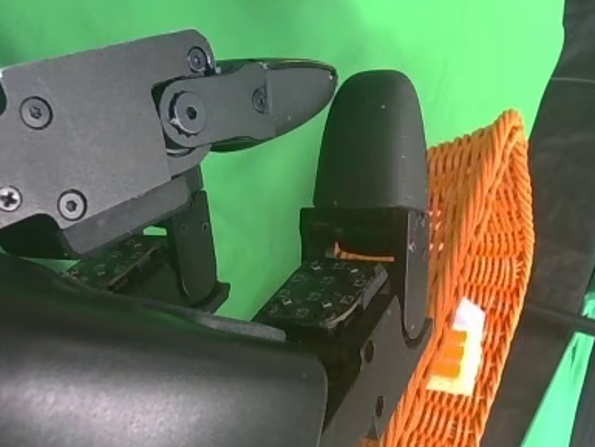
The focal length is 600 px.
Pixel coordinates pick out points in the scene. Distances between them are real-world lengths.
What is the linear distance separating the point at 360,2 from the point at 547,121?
2.560 feet

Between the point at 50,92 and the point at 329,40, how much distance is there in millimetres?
234

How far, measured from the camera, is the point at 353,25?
0.329 metres

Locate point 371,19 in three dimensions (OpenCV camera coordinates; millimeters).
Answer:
(43, -118, 346)

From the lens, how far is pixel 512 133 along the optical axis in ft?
1.033

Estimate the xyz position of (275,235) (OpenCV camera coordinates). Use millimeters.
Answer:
(-10, 6, 297)

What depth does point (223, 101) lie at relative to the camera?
129 mm

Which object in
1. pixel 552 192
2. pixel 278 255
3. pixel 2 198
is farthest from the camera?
pixel 552 192

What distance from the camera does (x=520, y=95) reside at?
2.139ft

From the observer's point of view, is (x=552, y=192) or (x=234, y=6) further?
(x=552, y=192)

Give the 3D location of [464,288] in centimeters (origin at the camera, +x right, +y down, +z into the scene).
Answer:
(12.4, 4.8, 44.1)

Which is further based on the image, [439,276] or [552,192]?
[552,192]

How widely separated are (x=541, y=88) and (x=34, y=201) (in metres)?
0.749

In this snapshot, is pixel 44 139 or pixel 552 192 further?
pixel 552 192

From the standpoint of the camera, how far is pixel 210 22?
0.777ft

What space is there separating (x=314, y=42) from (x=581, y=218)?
2.407 feet

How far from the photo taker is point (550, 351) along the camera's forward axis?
80.2 cm

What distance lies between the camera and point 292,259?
31.4 centimetres

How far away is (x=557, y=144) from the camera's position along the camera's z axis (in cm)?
97.6

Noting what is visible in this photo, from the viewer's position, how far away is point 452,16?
0.446 m

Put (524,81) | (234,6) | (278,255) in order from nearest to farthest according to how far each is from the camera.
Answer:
(234,6) → (278,255) → (524,81)

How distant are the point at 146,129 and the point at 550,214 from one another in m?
0.905

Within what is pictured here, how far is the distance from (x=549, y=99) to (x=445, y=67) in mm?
663
